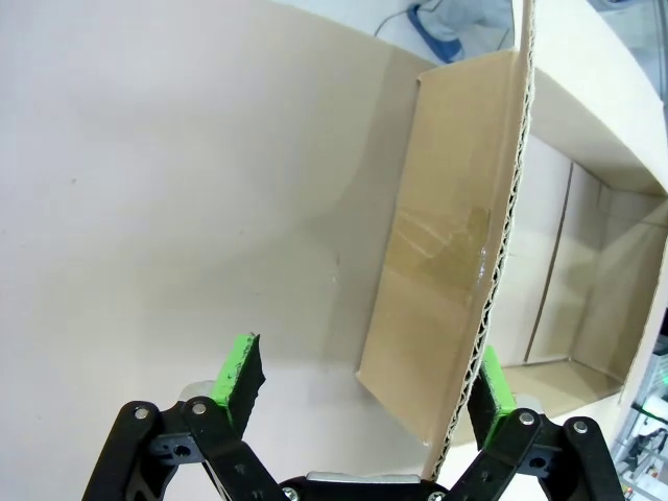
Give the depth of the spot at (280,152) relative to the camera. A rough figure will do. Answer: 25 cm.
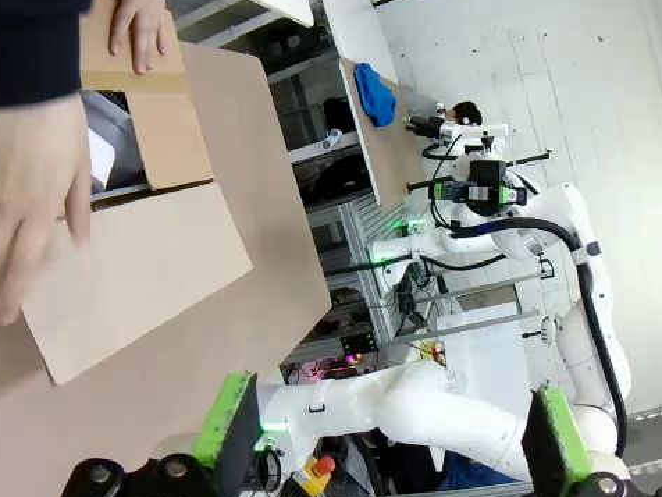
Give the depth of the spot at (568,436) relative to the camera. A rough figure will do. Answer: 10 cm.
